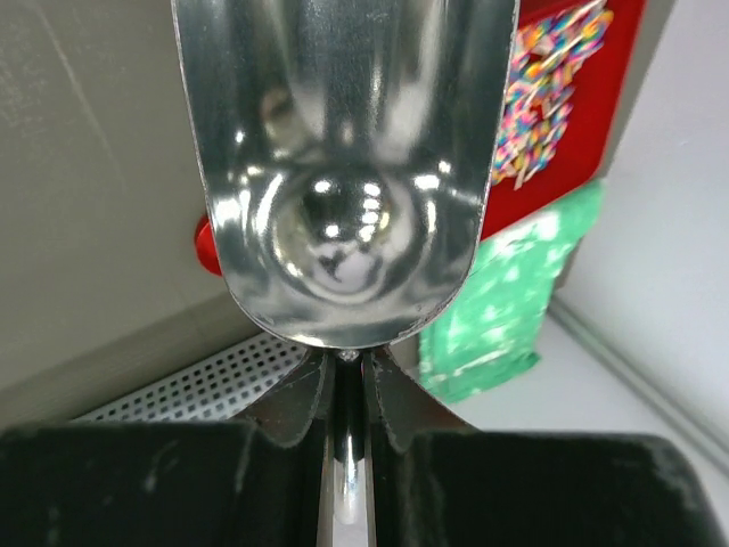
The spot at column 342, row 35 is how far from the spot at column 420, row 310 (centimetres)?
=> 6.7 cm
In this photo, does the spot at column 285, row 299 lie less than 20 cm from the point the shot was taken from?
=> yep
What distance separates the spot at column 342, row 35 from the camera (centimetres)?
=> 9.4 cm
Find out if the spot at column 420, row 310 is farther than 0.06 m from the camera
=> yep
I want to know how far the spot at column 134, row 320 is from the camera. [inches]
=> 13.8 in
